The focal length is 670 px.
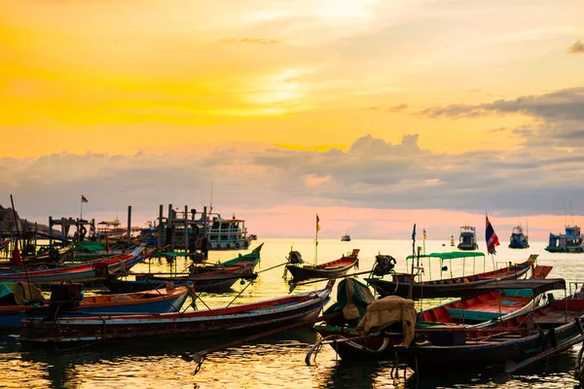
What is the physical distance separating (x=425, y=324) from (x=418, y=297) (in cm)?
1919

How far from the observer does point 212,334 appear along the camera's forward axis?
84.0 ft

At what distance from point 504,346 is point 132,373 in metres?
11.3

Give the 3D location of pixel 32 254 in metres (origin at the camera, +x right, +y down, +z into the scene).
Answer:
(-26.67, 6.15, 68.38)

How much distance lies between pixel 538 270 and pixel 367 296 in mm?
31986

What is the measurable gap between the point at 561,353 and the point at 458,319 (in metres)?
3.94

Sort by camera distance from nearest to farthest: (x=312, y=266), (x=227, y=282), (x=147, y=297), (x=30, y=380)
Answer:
(x=30, y=380) → (x=147, y=297) → (x=227, y=282) → (x=312, y=266)

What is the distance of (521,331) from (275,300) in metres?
11.2

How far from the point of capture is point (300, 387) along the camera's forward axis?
1933cm

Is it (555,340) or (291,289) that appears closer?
(555,340)

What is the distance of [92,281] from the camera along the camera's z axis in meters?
48.5

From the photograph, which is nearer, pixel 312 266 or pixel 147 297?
pixel 147 297

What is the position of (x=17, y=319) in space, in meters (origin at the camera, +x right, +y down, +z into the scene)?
(-11.20, 5.10, 27.09)

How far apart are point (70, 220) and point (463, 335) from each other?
63.6 m

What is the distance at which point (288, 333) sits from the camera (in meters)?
28.2

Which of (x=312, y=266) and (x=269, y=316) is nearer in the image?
(x=269, y=316)

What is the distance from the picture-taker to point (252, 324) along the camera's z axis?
26.4 m

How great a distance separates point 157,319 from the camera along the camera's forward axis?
24.7 metres

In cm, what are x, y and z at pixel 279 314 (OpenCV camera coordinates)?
(-49, 489, 2703)

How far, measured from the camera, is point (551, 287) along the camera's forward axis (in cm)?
2477

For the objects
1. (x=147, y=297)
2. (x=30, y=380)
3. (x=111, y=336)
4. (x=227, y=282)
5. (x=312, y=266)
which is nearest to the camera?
(x=30, y=380)

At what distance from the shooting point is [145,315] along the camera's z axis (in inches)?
975

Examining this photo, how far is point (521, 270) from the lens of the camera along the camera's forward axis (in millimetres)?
49719
